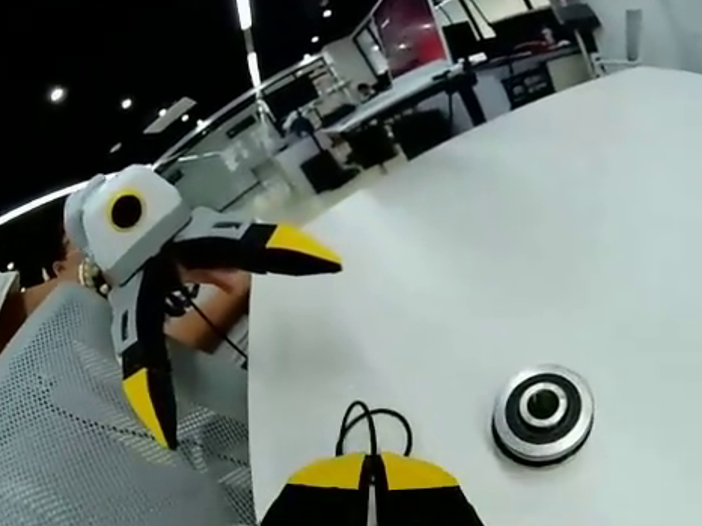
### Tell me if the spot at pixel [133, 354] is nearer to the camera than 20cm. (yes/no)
Yes.

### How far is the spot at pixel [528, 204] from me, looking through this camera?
Its depth is about 23.6cm.

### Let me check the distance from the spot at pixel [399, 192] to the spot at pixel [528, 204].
Roughly 19.1cm.

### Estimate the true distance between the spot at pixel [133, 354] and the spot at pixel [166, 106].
Roughly 438.8cm in a straight line.

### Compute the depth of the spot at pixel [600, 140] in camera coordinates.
25.7cm, roughly.

